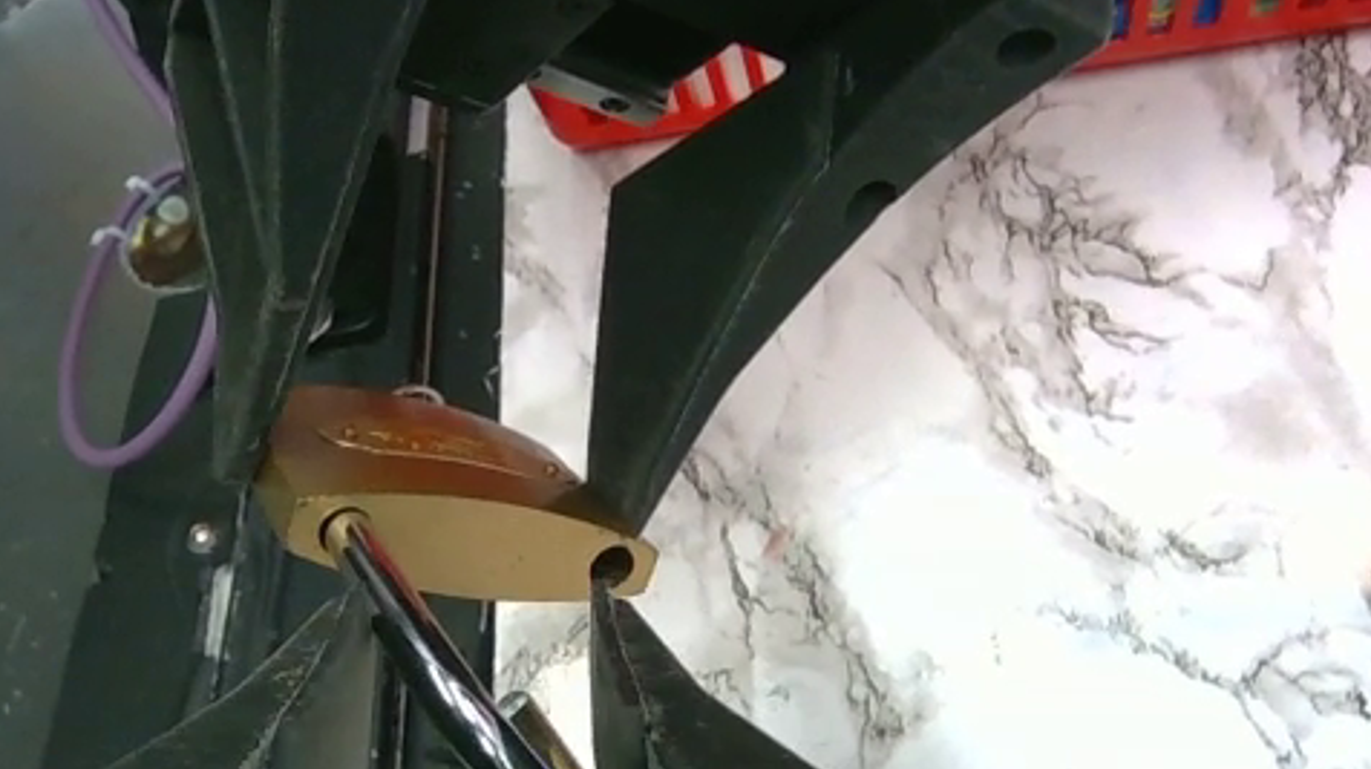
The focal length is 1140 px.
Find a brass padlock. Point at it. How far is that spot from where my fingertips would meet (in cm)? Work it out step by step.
Where the fingertips would meet: at (479, 628), depth ≈ 14.9 cm
Brass padlock: at (470, 502), depth ≈ 17.8 cm
Forward = object depth − fingertip depth = 17.8 − 14.9 = 2.9 cm
Right of the fingertips ≈ -0.3 cm
Down from the fingertips ≈ -1.6 cm
Total distance = √(forward² + right² + down²) = √(2.9² + (-0.3)² + (-1.6)²) = 3.3 cm
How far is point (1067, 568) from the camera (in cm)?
31.9
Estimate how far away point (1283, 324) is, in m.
0.341
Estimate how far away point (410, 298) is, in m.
0.462
